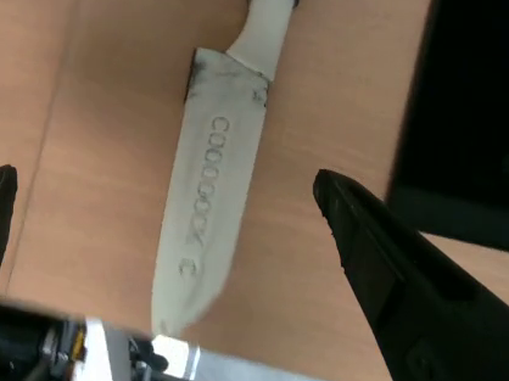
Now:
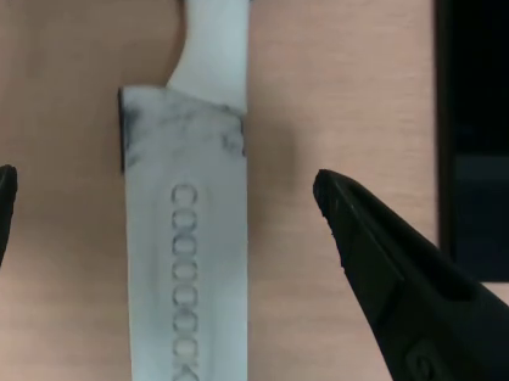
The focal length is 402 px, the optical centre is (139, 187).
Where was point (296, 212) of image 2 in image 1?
[291, 155]
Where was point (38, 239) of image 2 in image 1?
[118, 135]
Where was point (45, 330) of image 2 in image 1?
[111, 194]
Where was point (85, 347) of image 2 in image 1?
[134, 210]
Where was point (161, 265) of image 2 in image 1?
[195, 165]
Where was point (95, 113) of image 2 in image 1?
[173, 62]
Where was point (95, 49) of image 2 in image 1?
[182, 20]
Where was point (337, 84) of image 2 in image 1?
[340, 76]
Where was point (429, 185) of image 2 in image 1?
[387, 158]
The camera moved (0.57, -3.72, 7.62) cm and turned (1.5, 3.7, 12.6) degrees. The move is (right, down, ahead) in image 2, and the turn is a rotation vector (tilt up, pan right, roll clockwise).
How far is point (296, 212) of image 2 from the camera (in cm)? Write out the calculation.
Same point in image 1: (291, 155)
Lens distortion: small
With the camera's turn undone = (291, 155) rotated by (-1.5, -3.7, -12.6) degrees = (253, 137)
Disparity in y = 137 − 212 = -75 px
Pixels from centre = 137 − 187 = -50 px
Depth = (focal length × move down − pixels from centre × move ahead) ÷ disparity = (402 × (-3.72) − (-50) × 7.62) ÷ (-75) = (-1495.44 − (-381)) ÷ (-75) = -1114.44 ÷ (-75) = 14.9 cm
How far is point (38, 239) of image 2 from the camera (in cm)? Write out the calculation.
Same point in image 1: (118, 135)
Lens distortion: small
With the camera's turn undone = (118, 135) rotated by (-1.5, -3.7, -12.6) degrees = (82, 154)
Disparity in y = 154 − 239 = -85 px
Pixels from centre = 154 − 187 = -33 px
Depth = (focal length × move down − pixels from centre × move ahead) ÷ disparity = (402 × (-3.72) − (-33) × 7.62) ÷ (-85) = (-1495.44 − (-251.46)) ÷ (-85) = -1243.98 ÷ (-85) = 14.6 cm
